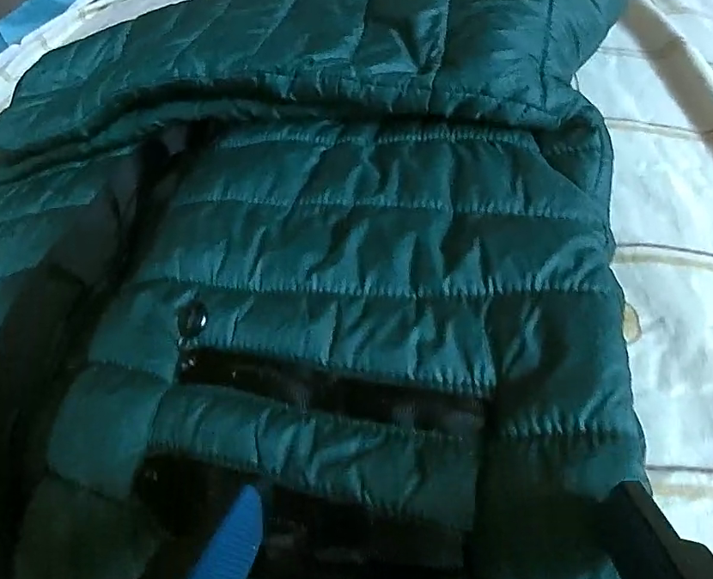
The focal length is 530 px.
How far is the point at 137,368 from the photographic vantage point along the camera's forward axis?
18.5 centimetres

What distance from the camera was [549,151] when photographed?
216 mm

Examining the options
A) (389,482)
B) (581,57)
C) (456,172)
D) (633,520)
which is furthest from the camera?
(581,57)

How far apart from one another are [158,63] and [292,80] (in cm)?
9.2

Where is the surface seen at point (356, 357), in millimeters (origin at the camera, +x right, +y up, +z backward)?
(0, -21, -165)

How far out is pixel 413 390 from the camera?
0.15 m

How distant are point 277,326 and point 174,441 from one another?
0.05 m

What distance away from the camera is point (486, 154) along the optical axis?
218 mm

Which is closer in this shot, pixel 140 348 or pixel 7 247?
pixel 140 348

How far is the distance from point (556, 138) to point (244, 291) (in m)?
0.15

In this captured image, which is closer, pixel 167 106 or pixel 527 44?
pixel 527 44

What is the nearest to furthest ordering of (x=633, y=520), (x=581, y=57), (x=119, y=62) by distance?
(x=633, y=520) → (x=581, y=57) → (x=119, y=62)

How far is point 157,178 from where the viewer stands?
26.5 cm

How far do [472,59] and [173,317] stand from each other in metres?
0.17

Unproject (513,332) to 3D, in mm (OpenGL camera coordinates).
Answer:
(47, -13, -153)

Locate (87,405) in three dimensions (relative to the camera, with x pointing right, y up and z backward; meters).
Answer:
(-0.102, -0.040, -0.177)

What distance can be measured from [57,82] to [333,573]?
0.38 meters

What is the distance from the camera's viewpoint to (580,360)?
13.8 centimetres

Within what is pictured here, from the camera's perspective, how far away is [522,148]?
0.711 feet

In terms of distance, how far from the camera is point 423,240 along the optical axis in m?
0.19

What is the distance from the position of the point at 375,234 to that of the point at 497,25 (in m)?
0.13

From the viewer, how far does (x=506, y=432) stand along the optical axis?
5.35 inches

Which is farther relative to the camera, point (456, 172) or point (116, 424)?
point (456, 172)
